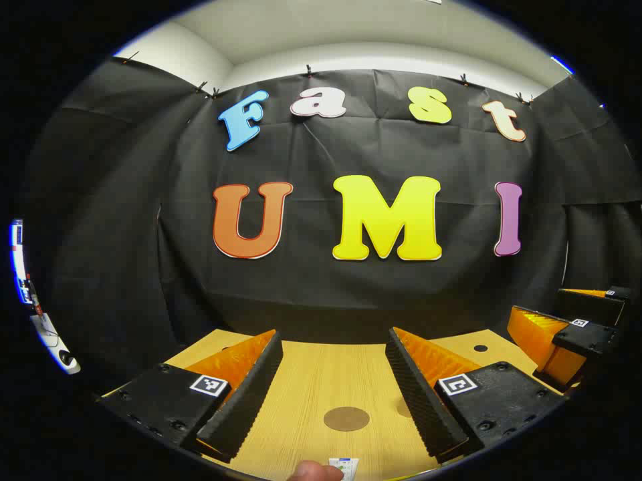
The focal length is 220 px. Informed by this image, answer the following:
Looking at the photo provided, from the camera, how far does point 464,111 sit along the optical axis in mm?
586

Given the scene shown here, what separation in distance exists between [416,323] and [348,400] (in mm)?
359

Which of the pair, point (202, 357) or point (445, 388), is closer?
point (445, 388)

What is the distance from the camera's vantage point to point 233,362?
0.092 metres

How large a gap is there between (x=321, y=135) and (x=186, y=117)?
0.690 m

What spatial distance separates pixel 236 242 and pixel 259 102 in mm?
697

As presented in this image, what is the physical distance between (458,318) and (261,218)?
0.762 metres

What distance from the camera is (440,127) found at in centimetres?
60.1

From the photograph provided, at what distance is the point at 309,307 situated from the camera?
24.00 inches

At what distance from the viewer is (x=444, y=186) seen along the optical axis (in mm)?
582

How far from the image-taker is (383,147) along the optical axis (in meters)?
0.630

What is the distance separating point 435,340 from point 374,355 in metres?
0.225

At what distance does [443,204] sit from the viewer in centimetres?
57.9

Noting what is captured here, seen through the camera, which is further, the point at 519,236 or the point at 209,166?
the point at 209,166

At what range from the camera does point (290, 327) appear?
2.023 ft

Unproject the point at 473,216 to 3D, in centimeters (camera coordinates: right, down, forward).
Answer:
(49.3, -9.1, 55.7)

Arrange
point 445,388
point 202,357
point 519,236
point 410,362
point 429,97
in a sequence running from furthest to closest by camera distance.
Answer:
1. point 429,97
2. point 519,236
3. point 202,357
4. point 410,362
5. point 445,388

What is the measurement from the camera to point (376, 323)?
0.586 metres

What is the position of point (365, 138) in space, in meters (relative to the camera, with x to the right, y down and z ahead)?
(0.147, -0.403, 0.644)

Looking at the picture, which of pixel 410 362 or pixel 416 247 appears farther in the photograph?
pixel 416 247

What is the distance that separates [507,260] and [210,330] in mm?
1131

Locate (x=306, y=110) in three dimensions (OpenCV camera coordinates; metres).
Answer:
(-0.069, -0.579, 0.685)

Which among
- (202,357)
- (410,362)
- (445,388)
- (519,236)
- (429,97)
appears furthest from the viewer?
(429,97)
